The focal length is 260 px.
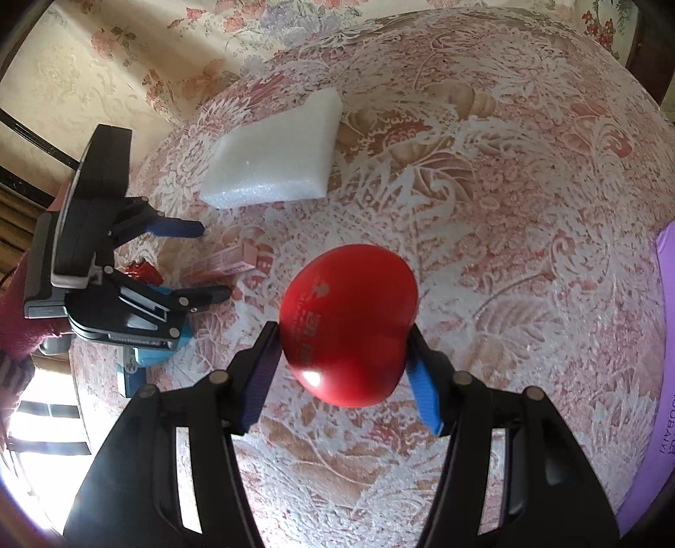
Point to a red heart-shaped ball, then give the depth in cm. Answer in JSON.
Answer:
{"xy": [350, 325], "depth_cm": 8.8}

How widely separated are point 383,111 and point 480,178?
4.01 inches

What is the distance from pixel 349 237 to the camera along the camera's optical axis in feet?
0.567

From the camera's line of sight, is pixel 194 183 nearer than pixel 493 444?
No

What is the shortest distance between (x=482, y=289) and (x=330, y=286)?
0.316ft

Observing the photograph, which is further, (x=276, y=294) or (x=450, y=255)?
(x=276, y=294)

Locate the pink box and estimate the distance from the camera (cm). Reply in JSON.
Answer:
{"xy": [228, 261], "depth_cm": 18.4}

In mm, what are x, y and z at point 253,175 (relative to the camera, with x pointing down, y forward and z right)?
(-67, 182, -67)

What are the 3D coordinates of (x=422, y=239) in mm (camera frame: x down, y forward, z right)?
(-15, 156, 51)

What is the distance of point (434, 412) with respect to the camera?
0.067m

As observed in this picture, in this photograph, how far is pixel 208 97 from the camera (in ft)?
1.622

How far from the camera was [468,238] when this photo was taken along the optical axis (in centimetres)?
14.6

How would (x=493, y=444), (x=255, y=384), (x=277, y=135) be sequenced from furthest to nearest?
(x=277, y=135)
(x=493, y=444)
(x=255, y=384)

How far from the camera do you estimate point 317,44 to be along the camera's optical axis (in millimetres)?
271

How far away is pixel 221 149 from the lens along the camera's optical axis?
20.8 cm

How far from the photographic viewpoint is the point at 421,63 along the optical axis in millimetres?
199

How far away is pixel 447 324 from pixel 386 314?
0.221 feet

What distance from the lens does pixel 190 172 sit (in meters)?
0.273

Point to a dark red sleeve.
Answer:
[17,312]

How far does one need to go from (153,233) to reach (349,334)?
204mm
